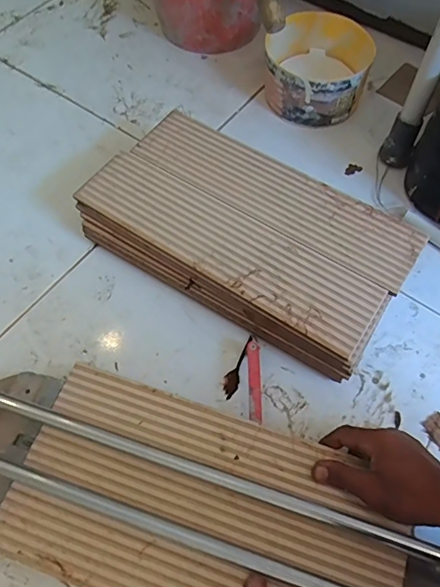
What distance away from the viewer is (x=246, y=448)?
0.511 meters

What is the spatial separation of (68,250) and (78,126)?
0.820ft

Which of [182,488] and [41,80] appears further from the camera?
[41,80]

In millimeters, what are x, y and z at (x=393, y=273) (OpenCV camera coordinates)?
(204, -24, 547)

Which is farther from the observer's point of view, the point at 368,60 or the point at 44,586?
the point at 368,60

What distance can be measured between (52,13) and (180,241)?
685mm

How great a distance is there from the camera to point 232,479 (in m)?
0.500

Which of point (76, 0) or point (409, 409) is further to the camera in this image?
point (76, 0)

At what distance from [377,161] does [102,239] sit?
1.439 feet

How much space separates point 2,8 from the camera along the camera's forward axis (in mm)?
960

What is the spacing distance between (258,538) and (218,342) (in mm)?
227

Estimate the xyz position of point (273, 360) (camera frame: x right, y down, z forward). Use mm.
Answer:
(67, 83, 586)

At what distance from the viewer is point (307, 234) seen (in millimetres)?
577

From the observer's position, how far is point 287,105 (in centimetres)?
74.9

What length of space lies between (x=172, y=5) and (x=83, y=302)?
540 mm

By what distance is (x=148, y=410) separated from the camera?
53.5cm

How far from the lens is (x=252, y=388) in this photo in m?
0.547

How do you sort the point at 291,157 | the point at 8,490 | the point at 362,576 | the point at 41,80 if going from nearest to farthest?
the point at 362,576 → the point at 8,490 → the point at 291,157 → the point at 41,80

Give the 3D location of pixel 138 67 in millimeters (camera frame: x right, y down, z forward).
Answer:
(-148, -414, 856)

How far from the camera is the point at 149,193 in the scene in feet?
2.017

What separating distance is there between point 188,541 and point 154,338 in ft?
0.780

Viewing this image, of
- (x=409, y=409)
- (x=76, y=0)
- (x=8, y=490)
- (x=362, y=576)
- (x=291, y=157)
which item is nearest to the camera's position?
(x=362, y=576)

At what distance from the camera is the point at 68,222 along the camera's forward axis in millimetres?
694
